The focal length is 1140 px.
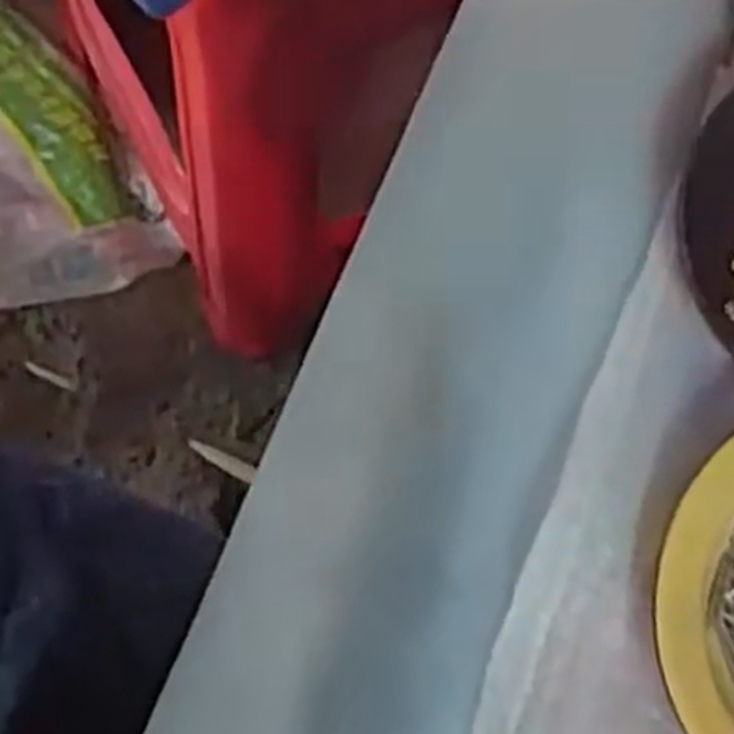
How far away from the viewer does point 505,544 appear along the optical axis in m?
0.33

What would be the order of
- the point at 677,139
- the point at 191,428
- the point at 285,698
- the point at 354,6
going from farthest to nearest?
the point at 191,428
the point at 354,6
the point at 677,139
the point at 285,698

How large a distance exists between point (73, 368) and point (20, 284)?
125 millimetres

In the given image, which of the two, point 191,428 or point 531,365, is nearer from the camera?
point 531,365

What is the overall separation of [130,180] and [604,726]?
2.323ft

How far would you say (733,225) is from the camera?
36.0 centimetres

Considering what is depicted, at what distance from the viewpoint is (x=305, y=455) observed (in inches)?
13.34

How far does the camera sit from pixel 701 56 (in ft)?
1.22

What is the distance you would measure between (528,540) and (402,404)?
55mm

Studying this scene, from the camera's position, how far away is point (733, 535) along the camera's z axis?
13.41 inches

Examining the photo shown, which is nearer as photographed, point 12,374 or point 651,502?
point 651,502

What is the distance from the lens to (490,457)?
0.34 meters

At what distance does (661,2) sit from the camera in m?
0.37

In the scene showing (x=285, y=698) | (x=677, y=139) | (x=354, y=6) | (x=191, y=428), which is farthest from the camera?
(x=191, y=428)

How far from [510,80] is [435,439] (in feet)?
0.40

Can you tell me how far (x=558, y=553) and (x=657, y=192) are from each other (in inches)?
4.73

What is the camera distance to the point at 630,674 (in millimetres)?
335

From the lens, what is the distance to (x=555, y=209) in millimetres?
360

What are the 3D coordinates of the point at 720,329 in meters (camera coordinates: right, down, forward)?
(0.111, -0.012, 0.351)

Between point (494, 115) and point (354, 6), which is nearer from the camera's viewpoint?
point (494, 115)

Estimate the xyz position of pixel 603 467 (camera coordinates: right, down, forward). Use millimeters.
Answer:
(71, 30, 339)

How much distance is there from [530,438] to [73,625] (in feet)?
0.76

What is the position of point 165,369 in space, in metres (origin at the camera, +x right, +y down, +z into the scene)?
(-0.169, 0.003, 0.971)
